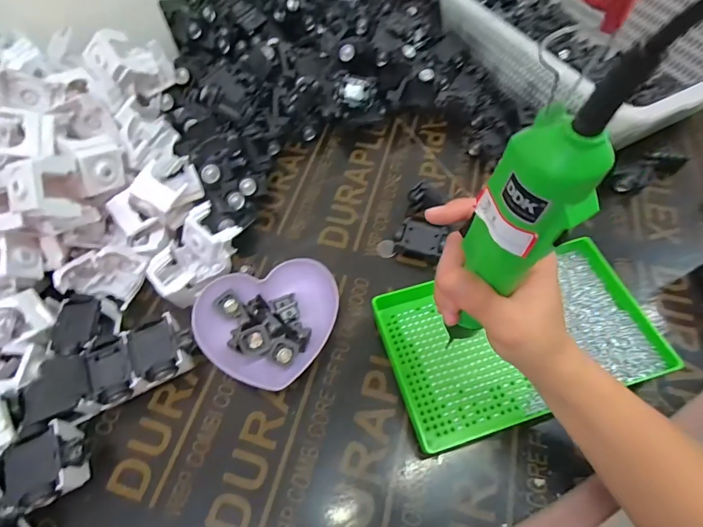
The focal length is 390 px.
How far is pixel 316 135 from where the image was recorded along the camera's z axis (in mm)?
566

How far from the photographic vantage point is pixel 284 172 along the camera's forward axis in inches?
21.51

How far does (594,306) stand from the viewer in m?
0.39

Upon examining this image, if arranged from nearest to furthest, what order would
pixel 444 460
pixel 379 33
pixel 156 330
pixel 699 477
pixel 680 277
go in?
pixel 699 477 → pixel 444 460 → pixel 156 330 → pixel 680 277 → pixel 379 33

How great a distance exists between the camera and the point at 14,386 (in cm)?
35.7

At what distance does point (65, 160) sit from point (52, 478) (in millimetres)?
277

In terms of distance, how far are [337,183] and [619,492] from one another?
1.375 ft

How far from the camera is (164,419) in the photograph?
14.60 inches

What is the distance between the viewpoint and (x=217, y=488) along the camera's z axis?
0.34 meters

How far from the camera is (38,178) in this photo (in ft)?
1.12

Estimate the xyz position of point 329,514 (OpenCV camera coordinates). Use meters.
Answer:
(-0.018, 0.212, 0.329)

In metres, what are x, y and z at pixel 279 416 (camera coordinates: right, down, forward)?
(-0.068, 0.146, 0.370)

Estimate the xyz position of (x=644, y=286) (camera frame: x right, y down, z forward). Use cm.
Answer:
(32.6, 2.6, 43.2)

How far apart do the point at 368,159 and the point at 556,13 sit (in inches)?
18.02

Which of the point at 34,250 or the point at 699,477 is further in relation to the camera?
the point at 34,250

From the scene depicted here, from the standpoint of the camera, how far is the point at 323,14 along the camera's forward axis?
614mm

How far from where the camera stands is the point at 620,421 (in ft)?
0.83

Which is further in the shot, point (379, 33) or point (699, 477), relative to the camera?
point (379, 33)

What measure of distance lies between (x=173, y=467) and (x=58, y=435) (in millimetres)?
98

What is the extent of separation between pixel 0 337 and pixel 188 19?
0.48m

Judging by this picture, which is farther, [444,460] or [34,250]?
[34,250]

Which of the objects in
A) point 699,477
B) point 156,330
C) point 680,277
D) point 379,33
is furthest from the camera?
point 379,33

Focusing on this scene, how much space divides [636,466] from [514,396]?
109mm
